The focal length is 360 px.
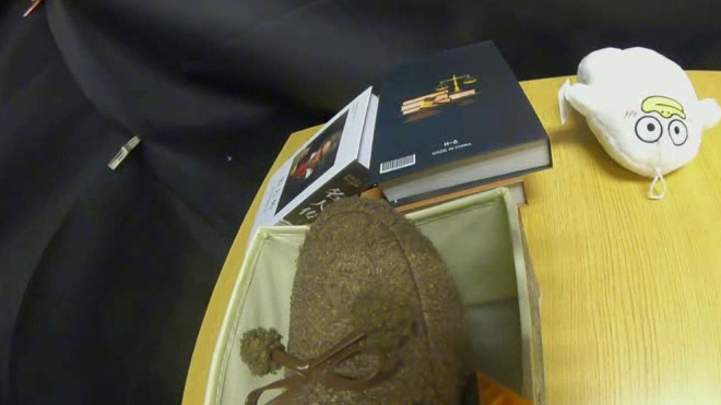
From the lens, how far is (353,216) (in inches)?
6.23

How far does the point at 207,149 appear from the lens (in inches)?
34.98

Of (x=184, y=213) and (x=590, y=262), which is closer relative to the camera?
(x=590, y=262)

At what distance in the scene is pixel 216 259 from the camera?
39.69 inches

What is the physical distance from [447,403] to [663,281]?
0.288 meters

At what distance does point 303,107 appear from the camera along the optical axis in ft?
2.527

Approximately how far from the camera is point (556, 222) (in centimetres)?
34.6

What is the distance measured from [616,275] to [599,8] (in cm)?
55.9

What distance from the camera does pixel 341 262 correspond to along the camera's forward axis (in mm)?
143

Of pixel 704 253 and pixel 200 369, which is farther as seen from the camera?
pixel 200 369

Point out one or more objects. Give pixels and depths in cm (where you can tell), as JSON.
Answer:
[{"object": "dark book", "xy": [458, 118], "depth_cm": 34.2}, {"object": "open cream fabric storage box", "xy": [526, 287]}, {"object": "white plush toy", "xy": [638, 112], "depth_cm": 27.7}, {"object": "brown fuzzy shoe", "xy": [370, 309], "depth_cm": 12.4}]

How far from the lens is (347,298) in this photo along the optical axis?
130 millimetres

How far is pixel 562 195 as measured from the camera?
364 millimetres

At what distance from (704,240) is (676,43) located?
54.0cm

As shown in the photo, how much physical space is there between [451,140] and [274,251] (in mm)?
192

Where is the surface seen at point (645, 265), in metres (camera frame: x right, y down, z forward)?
(0.269, 0.066, 0.259)

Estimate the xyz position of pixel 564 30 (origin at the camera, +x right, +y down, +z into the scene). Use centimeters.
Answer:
(34.1, -38.2, 51.2)

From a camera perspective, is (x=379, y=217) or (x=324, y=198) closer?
(x=379, y=217)
